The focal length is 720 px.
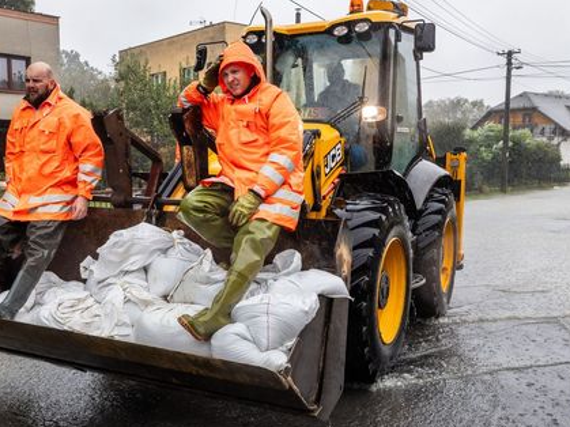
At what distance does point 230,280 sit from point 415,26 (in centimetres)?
330

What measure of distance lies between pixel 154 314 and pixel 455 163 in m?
5.58

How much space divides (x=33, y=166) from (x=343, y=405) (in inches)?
97.7

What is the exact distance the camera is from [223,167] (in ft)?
14.2

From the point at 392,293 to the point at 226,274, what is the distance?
163cm

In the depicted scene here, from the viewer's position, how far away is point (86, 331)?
12.5 ft

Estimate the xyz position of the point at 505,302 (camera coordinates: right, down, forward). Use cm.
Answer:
(226, 92, 770)

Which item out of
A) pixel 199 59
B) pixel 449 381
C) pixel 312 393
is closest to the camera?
pixel 312 393

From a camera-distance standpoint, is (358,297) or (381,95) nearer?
(358,297)

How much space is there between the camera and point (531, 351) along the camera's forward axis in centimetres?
583

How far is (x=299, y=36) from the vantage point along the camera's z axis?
19.3ft

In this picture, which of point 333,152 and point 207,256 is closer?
point 207,256

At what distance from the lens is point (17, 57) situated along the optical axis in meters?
25.9

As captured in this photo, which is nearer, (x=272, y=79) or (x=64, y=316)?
(x=64, y=316)

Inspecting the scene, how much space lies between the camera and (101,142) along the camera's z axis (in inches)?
185

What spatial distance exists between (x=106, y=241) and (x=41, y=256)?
488 millimetres

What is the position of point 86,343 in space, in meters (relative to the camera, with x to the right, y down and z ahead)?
(-0.96, 0.63, 3.40)

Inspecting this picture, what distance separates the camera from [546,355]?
18.8ft

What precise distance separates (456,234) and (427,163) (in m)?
1.09

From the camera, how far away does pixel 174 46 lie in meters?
33.9

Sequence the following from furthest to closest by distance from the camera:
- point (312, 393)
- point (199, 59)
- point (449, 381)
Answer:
point (199, 59) → point (449, 381) → point (312, 393)

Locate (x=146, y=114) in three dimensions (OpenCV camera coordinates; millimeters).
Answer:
(-5048, -3596, 25864)

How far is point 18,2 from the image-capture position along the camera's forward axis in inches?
1762
